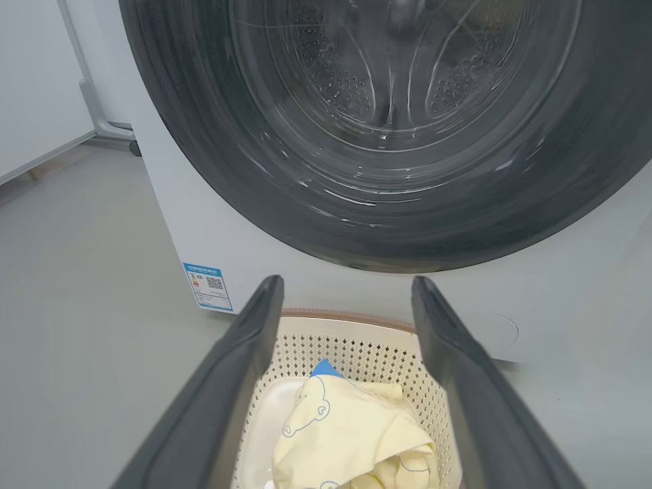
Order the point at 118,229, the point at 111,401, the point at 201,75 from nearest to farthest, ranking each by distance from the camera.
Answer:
the point at 201,75 < the point at 111,401 < the point at 118,229

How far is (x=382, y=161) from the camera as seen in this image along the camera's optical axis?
38.2 cm

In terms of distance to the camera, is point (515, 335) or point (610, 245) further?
point (515, 335)

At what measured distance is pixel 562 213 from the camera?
29.4 centimetres

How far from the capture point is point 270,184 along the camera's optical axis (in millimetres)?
376

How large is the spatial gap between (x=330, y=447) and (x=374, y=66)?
398 millimetres

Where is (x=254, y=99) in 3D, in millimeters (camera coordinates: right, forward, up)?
(-75, 347, 151)

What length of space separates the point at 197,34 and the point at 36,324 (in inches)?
24.40

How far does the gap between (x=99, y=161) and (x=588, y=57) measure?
1.323m

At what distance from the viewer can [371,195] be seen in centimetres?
37.1

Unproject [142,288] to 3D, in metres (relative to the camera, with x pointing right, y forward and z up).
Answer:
(-0.367, 0.689, -0.088)

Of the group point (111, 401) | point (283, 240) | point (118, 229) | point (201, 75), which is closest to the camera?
point (201, 75)

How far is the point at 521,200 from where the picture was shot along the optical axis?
0.306m

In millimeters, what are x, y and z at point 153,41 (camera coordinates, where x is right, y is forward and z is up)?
(-158, 305, 187)

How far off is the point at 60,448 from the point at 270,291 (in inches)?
22.48

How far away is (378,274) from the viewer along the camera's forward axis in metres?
0.455

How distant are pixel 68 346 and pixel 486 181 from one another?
2.289ft

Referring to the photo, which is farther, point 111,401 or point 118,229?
point 118,229

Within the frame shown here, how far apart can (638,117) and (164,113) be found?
16.73 inches

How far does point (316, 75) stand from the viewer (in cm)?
34.6

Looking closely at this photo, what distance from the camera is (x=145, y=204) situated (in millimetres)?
931

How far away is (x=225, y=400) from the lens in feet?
0.232

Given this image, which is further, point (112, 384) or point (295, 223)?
point (112, 384)
